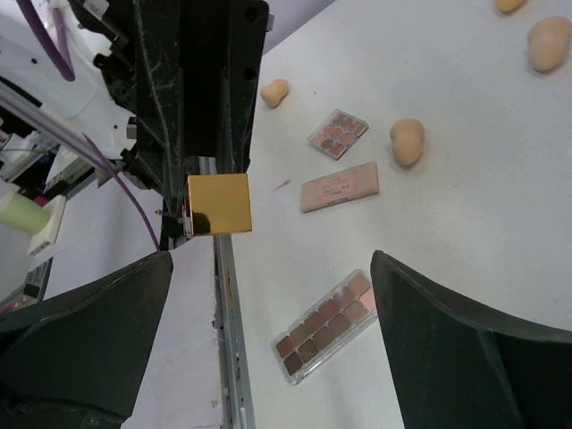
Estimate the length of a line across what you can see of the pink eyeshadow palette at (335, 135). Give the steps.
Actual size ≈ 6.8 cm
Edge pixels: (321, 151), (353, 117)
Size in the image = √((353 - 321)² + (151 - 117)²) = 47 px
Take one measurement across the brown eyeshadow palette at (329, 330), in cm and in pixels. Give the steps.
Actual size ≈ 5.4 cm
Edge pixels: (311, 308), (342, 346)
Size in the image = √((342 - 311)² + (346 - 308)²) = 49 px
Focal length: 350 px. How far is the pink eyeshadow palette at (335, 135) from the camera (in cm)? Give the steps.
Depth = focal length × actual size / size in the image = 350 × 6.8 / 47 = 50.6 cm
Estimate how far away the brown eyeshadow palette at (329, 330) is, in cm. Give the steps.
Depth = focal length × actual size / size in the image = 350 × 5.4 / 49 = 38.6 cm
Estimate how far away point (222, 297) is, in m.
0.482
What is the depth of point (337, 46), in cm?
63.7
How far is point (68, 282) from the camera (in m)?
0.746
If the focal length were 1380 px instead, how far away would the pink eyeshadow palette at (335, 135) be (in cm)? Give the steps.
Depth = focal length × actual size / size in the image = 1380 × 6.8 / 47 = 199.7 cm
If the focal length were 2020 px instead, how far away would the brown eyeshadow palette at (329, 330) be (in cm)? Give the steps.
Depth = focal length × actual size / size in the image = 2020 × 5.4 / 49 = 222.6 cm
